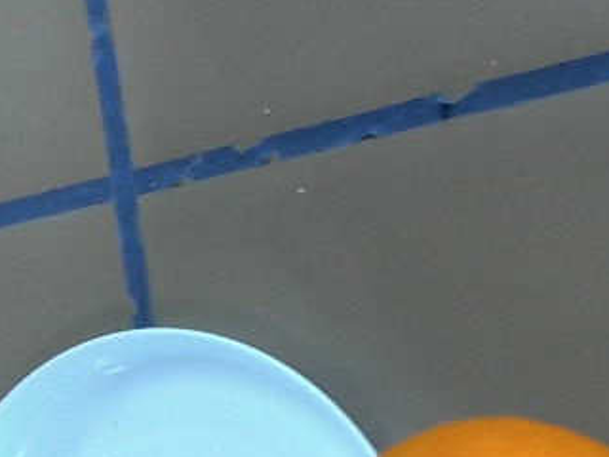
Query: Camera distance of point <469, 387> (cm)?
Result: Somewhere near 28.6 centimeters.
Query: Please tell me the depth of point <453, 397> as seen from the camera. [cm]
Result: I'd estimate 28.8 centimeters.
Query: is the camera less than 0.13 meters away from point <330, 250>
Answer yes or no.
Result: No.
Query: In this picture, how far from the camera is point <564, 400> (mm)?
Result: I'd estimate 274 millimeters.
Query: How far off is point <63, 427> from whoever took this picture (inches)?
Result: The depth is 13.5 inches.
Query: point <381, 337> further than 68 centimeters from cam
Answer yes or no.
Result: No.
